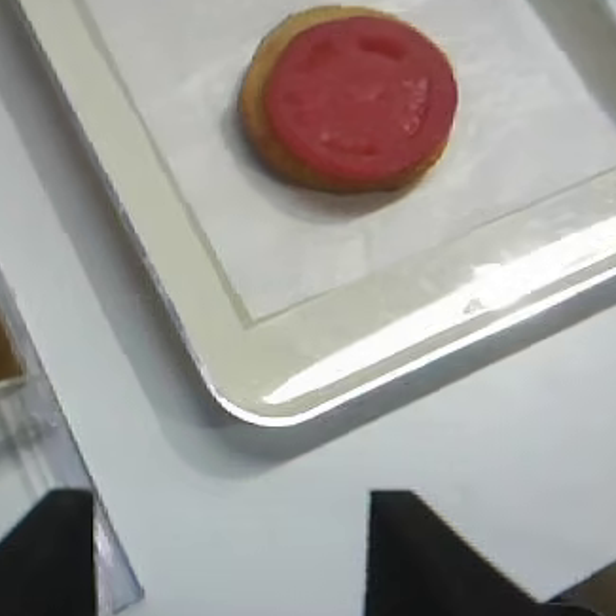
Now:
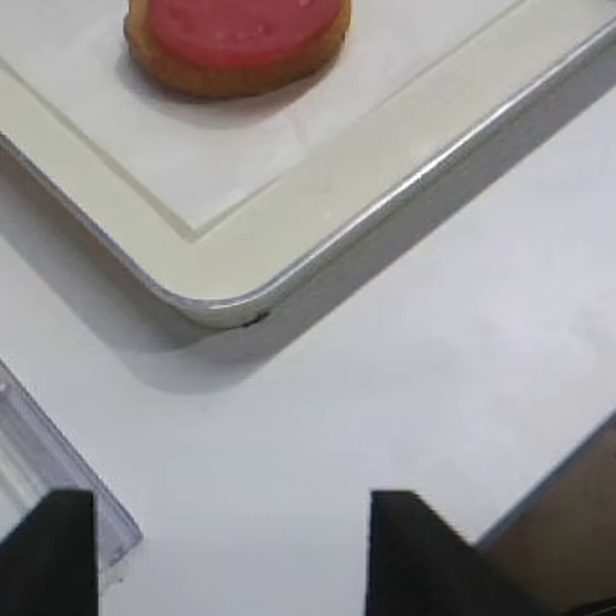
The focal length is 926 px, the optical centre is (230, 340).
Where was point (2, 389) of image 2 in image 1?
[54, 426]
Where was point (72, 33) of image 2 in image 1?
[189, 65]
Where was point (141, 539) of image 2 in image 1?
[143, 596]
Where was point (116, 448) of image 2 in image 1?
[139, 506]
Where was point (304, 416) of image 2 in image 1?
[302, 525]
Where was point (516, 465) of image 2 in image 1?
out of view
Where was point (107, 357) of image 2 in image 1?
[149, 417]
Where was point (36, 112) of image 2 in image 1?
[138, 143]
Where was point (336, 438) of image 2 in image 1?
[322, 554]
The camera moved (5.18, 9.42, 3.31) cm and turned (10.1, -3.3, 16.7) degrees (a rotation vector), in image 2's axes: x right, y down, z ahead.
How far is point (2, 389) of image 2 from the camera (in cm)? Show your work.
In image 1: (54, 426)
Lens distortion: small
Without the rotation = (54, 426) rotated by (-10.1, 3.3, -16.7) degrees = (160, 633)
Parallax in y = 633 - 389 = 244 px
Pixels from centre = 633 - 340 = 293 px
Depth = (focal length * move down - pixels from centre * move ahead) / parallax = (926 * 9.42 - 293 * 3.31) / 244 = (8722.92 - 969.83) / 244 = 7753.09 / 244 = 31.8 cm
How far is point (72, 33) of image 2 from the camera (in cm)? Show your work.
In image 1: (189, 65)
Lens distortion: small
Without the rotation = (189, 65) rotated by (-10.1, 3.3, -16.7) degrees = (191, 249)
Parallax in y = 249 - 33 = 216 px
Pixels from centre = 249 - 340 = -91 px
Depth = (focal length * move down - pixels from centre * move ahead) / parallax = (926 * 9.42 - (-91) * 3.31) / 216 = (8722.92 - (-301.21)) / 216 = 9024.13 / 216 = 41.8 cm
